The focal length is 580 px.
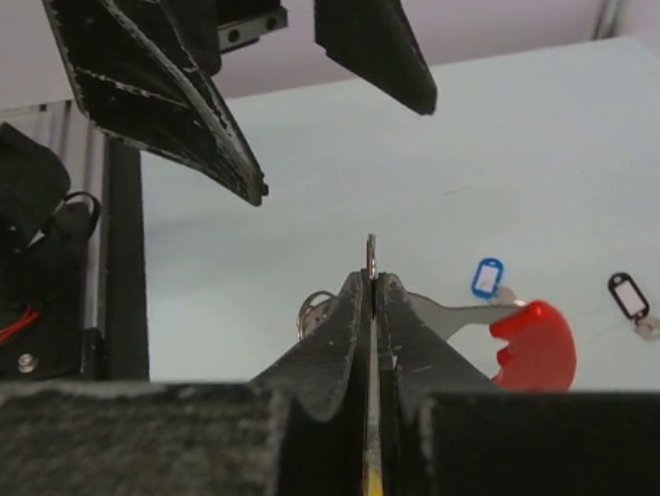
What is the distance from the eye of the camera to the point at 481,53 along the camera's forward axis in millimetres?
823

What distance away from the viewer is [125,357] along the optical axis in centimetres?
48.8

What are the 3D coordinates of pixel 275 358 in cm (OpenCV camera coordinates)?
(-4.3, 8.8, 47.1)

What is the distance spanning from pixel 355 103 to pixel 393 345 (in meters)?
0.642

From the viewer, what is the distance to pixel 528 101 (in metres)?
0.691

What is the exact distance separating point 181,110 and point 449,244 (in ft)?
1.283

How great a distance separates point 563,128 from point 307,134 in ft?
0.996

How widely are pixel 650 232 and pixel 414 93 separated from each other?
0.419 metres

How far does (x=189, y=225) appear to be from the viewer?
1.908ft

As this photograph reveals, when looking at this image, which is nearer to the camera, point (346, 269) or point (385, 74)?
point (385, 74)

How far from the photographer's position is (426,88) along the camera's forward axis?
0.224m

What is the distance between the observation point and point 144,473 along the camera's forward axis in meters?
0.033

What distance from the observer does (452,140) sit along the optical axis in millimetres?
648

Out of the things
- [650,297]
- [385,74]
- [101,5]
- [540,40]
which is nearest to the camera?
[101,5]

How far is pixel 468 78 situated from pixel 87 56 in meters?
0.618

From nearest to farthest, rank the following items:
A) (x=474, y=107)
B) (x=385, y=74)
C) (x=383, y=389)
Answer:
1. (x=383, y=389)
2. (x=385, y=74)
3. (x=474, y=107)

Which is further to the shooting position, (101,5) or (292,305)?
(292,305)

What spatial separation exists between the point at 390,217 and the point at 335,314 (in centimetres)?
46.3

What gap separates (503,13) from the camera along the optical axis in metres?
0.785

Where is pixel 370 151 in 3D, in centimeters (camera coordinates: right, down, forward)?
(4.6, -10.8, 64.1)

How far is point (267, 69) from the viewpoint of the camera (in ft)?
2.504

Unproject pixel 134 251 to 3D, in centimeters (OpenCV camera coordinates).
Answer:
(-18.7, 0.3, 56.8)

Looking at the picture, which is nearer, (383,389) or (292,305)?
(383,389)
